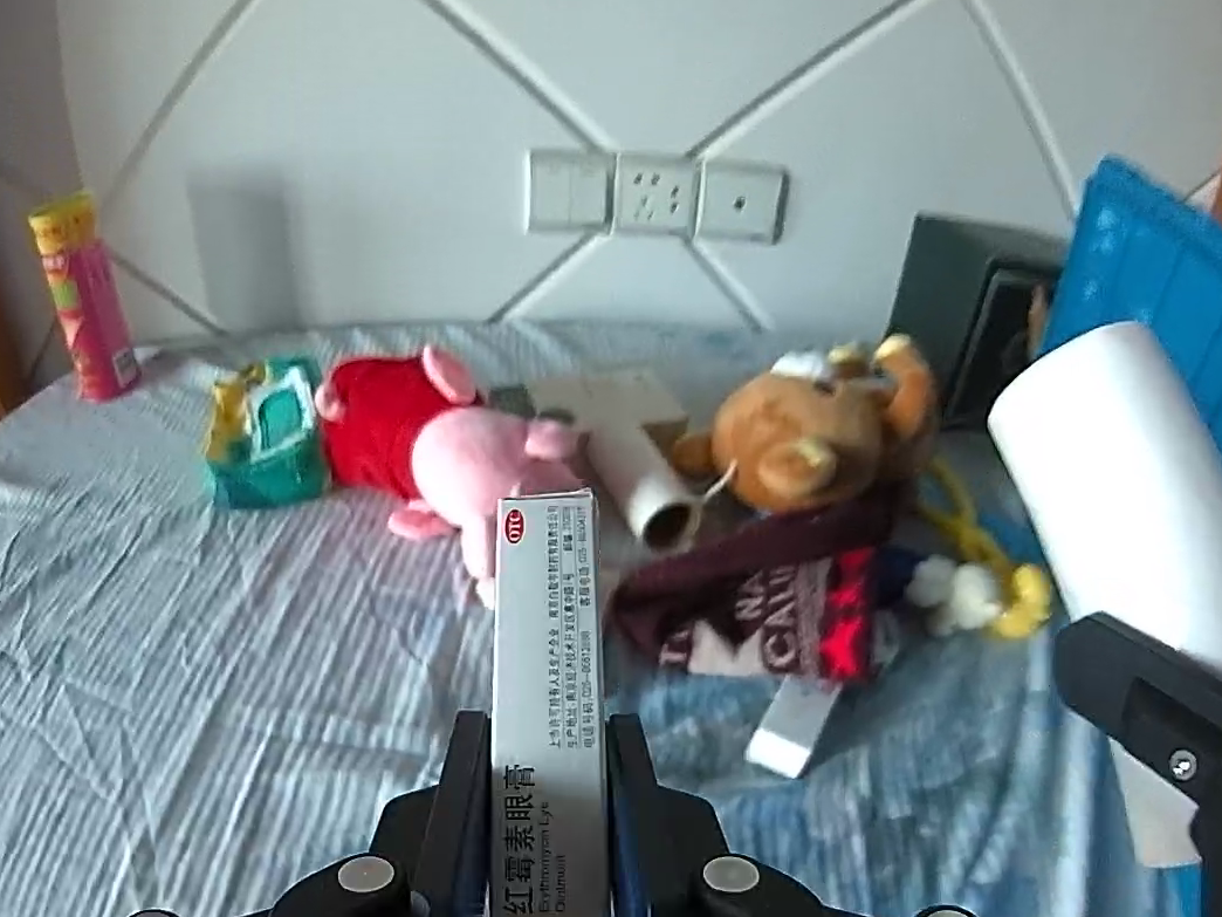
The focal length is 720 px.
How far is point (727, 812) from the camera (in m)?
0.34
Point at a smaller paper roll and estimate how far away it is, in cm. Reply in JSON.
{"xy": [644, 486], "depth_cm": 46.5}
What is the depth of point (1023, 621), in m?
0.41
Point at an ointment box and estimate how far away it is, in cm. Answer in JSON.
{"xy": [548, 697], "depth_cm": 10.6}
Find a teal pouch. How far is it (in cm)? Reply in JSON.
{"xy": [272, 438], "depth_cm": 52.1}
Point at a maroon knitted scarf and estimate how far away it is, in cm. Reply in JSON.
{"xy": [752, 595], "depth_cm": 42.0}
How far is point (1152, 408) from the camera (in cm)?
9.7
